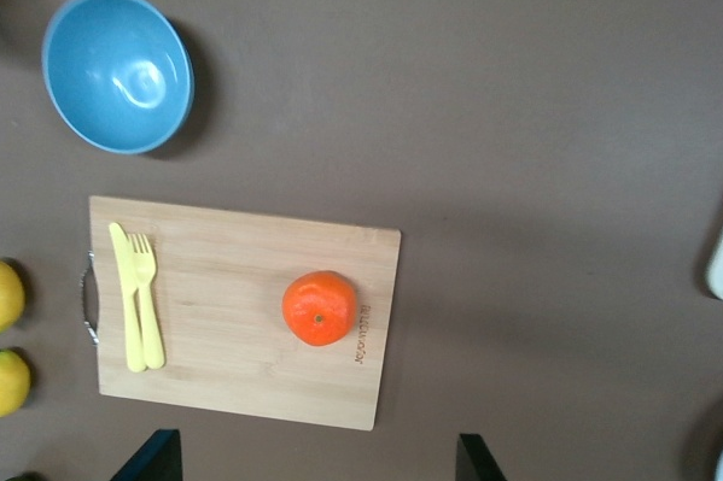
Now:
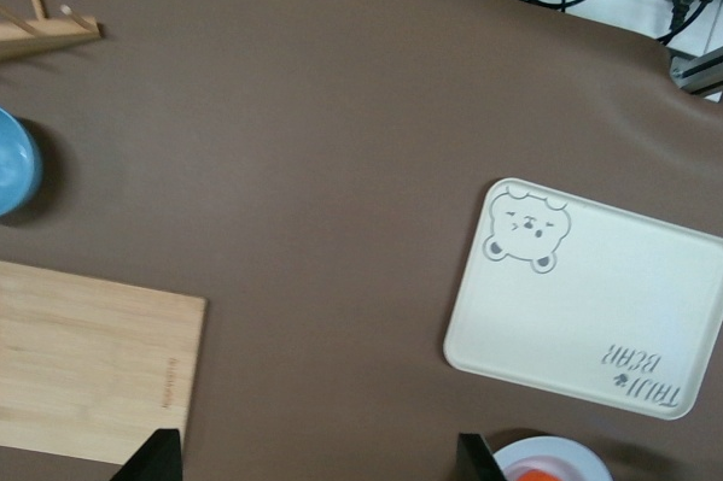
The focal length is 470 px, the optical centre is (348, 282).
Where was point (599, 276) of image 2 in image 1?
out of view
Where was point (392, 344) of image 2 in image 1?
[636, 274]
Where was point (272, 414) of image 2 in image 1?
[481, 363]
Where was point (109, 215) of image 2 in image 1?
[275, 134]
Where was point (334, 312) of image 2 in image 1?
[562, 238]
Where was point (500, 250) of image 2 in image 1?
out of view
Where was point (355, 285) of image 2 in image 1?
[591, 201]
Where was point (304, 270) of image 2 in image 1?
[525, 186]
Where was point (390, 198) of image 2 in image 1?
[647, 75]
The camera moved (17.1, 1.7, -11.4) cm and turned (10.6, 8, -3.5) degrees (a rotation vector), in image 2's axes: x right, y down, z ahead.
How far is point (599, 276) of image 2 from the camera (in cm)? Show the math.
Match in image 1: out of view, so can't triangulate
Estimated depth ≈ 64.3 cm
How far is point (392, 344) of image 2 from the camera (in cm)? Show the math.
Match in image 1: (636, 274)
Lens distortion: small
Without the rotation = (636, 274) rotated by (-10.6, -8, 3.5) degrees = (554, 374)
Disparity in x = 554 - 392 = 162 px
Pixels from centre = 554 - 348 = 206 px
Depth = (focal length · move right - pixels from centre · move ahead) / disparity = (470 · 17.1 - 206 · (-11.4)) / 162 = (8037 - (-2348.4)) / 162 = 10385.4 / 162 = 64.1 cm
